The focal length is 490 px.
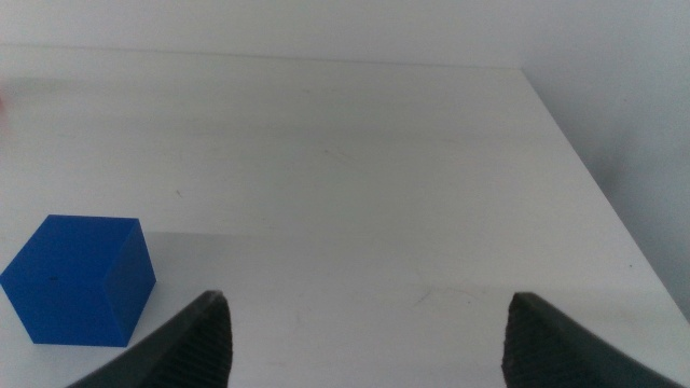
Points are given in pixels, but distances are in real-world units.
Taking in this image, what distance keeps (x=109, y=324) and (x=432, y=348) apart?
17.5 centimetres

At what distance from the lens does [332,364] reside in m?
0.265

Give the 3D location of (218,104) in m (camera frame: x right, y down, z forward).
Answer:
(-0.133, -0.093, 0.510)

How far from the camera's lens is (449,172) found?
16.70 inches

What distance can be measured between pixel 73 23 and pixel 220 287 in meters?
0.470

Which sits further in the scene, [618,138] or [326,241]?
[618,138]

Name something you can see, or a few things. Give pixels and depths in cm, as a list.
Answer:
- blue cube (79, 281): 23.9 cm

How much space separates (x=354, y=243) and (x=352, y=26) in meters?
0.343

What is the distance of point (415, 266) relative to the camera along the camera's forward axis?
1.078 ft

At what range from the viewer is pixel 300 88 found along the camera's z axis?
0.549 meters

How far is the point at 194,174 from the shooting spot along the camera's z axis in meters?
0.407

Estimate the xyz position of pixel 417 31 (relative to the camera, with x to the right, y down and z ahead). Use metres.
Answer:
(0.088, -0.197, 0.597)

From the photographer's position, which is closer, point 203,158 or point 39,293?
point 39,293

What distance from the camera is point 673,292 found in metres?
0.507

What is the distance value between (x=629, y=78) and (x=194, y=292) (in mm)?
583

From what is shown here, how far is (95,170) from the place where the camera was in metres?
0.403

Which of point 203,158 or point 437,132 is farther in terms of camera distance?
point 437,132

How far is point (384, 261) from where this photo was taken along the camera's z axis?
332 mm
